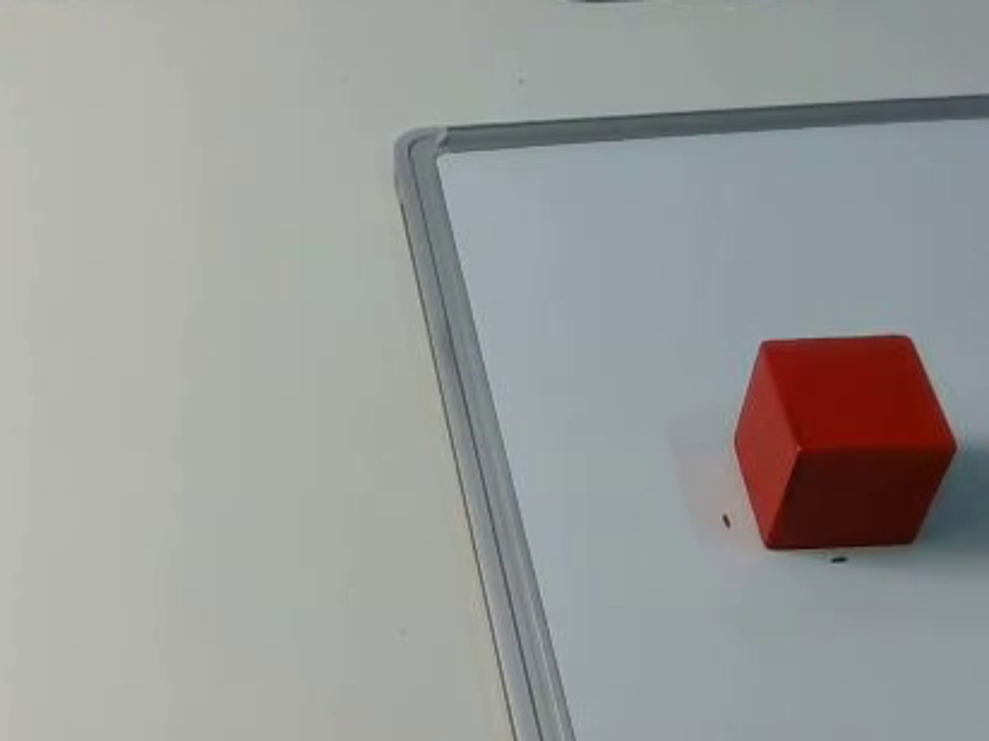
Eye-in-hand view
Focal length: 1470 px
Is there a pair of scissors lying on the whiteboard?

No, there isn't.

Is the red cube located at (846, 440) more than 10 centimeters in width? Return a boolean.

false

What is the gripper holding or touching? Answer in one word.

Nothing

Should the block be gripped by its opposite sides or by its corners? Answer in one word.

Sides

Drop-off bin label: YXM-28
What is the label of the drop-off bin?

The drop-off bin's label is YXM-28.

